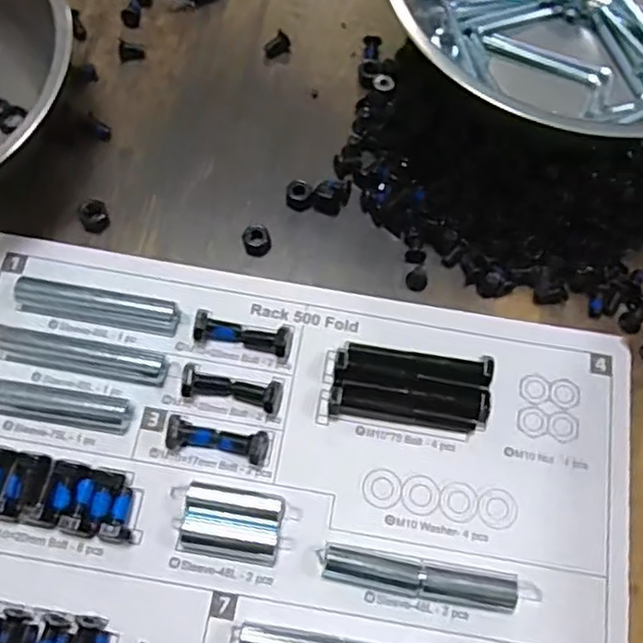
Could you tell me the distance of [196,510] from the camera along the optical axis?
334 mm

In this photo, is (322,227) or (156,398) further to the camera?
(322,227)

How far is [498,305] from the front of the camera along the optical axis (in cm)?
39.0

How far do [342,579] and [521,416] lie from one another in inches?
5.17

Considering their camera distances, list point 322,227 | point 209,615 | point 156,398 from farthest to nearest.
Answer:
point 322,227 → point 156,398 → point 209,615

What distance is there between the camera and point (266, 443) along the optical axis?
0.344 meters

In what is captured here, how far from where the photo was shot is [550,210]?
381 millimetres

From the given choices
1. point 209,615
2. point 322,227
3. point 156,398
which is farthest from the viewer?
point 322,227

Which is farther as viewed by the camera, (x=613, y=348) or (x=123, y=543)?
(x=613, y=348)

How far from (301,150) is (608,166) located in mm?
185

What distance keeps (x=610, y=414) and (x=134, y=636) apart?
0.275 metres

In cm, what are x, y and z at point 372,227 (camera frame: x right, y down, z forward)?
(3.1, -5.8, 40.3)

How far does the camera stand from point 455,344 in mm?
375

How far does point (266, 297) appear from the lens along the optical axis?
1.254 ft

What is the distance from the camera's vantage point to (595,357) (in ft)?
1.234

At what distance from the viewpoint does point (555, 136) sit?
37.3 centimetres

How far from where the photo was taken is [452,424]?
0.359 m

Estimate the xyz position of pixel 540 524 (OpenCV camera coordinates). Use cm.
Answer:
(11.5, 10.7, 34.6)

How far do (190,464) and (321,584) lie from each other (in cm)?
9.1

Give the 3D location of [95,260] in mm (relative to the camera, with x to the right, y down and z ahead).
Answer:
(-132, -36, 383)

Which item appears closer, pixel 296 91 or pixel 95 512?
pixel 95 512

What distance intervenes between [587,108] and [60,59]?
0.968 ft

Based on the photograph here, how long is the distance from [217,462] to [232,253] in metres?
0.123
